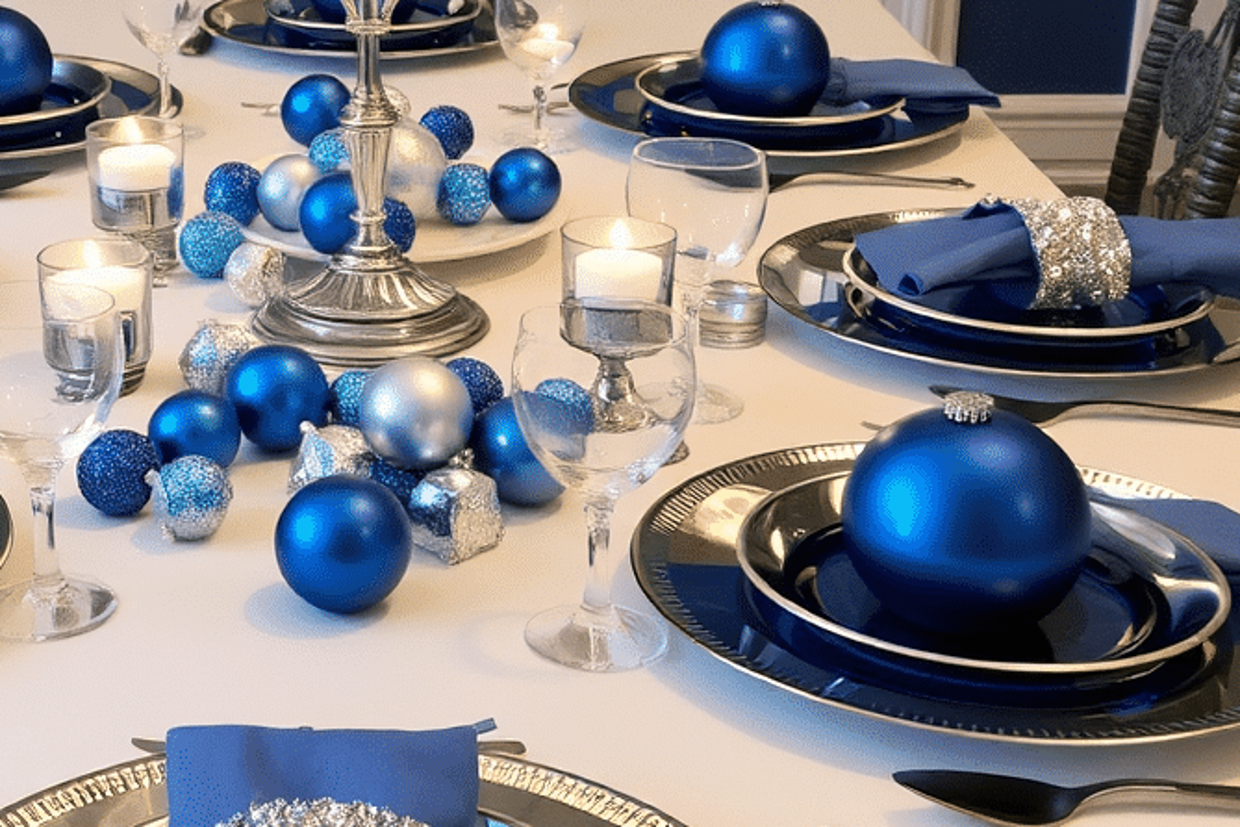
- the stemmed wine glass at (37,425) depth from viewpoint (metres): 1.32
